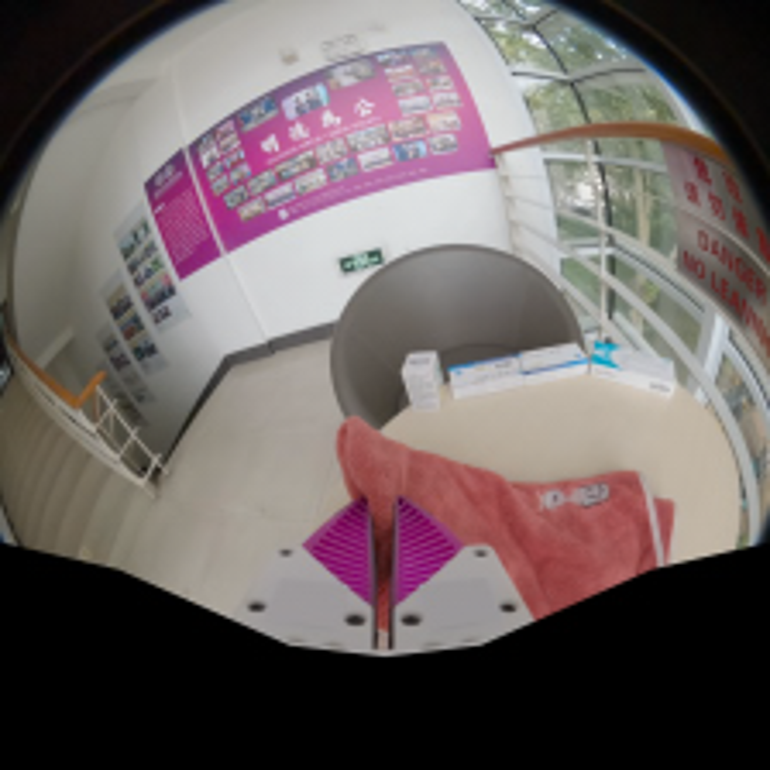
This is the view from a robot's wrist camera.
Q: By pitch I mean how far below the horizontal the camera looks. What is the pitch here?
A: 35 deg
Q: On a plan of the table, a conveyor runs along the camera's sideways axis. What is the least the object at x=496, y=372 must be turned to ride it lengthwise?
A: 7 deg
